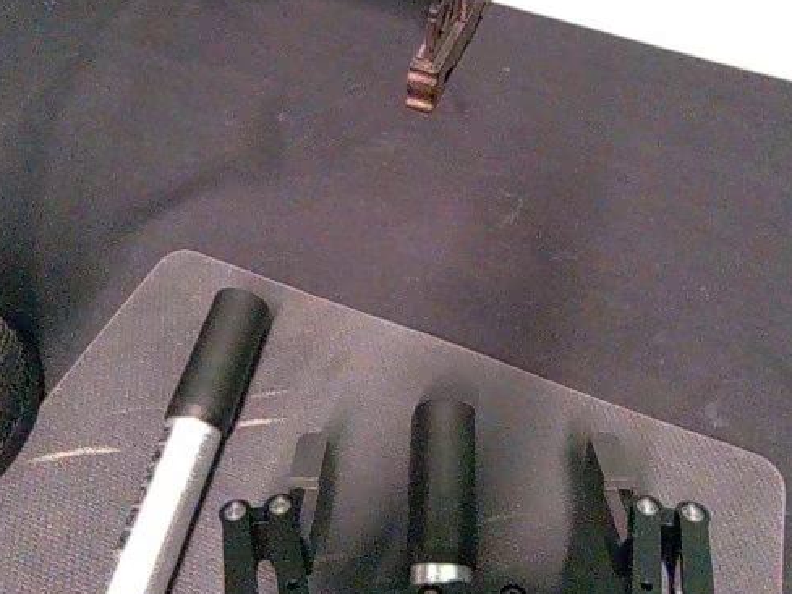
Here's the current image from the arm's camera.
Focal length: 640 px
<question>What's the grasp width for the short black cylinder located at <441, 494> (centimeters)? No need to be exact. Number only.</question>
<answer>2</answer>
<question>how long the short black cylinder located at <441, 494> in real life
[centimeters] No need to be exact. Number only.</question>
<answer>4</answer>
